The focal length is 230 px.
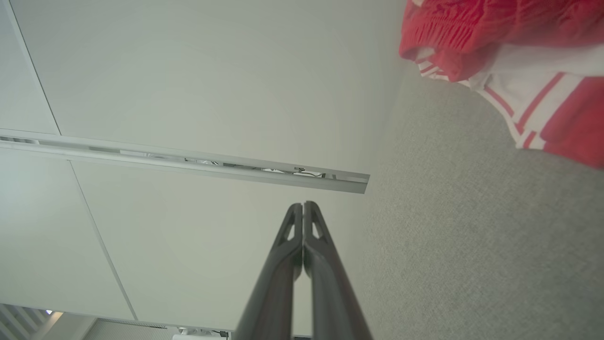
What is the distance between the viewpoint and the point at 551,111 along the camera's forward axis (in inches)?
4.45

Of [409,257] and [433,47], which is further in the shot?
[409,257]

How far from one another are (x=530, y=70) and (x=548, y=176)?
6.3 centimetres

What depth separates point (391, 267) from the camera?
0.288m

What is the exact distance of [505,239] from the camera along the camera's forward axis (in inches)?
5.60

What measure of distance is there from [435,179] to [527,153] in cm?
9.2

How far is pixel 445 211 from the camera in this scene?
203 millimetres

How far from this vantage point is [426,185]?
23.8 cm

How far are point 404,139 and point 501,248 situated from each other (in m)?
0.190

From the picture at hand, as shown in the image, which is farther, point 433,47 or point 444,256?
point 444,256

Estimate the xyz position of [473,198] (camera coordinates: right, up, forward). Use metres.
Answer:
(0.134, -0.023, 0.173)

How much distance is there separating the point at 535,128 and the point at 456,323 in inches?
5.95

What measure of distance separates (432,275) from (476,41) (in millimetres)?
192

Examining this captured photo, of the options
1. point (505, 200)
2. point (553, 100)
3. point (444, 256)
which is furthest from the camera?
point (444, 256)

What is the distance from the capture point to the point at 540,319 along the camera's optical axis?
0.114m

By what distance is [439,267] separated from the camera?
0.656 ft

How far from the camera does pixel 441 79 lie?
9.30 inches

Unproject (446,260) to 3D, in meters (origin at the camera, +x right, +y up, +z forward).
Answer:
(0.126, -0.079, 0.192)

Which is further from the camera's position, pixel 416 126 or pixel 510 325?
pixel 416 126

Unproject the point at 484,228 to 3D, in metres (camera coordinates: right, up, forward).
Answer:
(0.132, -0.043, 0.159)

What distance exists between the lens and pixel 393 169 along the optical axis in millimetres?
331

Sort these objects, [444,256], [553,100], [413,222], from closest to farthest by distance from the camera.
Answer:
[553,100]
[444,256]
[413,222]

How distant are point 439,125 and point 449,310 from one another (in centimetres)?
16.7
